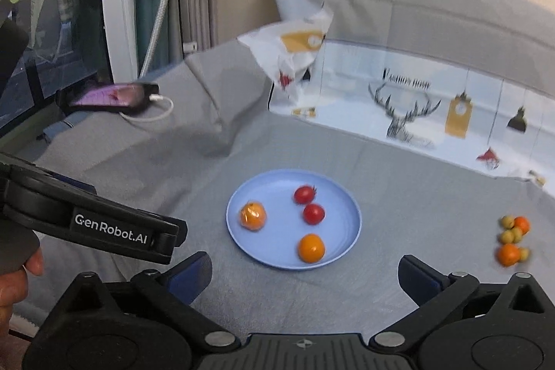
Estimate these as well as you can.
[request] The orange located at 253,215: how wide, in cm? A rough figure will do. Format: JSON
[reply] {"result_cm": 4}
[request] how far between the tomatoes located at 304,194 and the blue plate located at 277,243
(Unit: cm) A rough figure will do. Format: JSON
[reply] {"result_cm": 9}
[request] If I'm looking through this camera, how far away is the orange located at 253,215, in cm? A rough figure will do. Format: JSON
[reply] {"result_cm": 39}
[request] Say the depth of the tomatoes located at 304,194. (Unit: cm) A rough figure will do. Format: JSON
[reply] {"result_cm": 44}
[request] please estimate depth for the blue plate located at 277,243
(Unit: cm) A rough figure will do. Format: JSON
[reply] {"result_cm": 39}
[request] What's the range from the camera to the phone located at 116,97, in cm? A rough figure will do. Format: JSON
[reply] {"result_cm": 36}
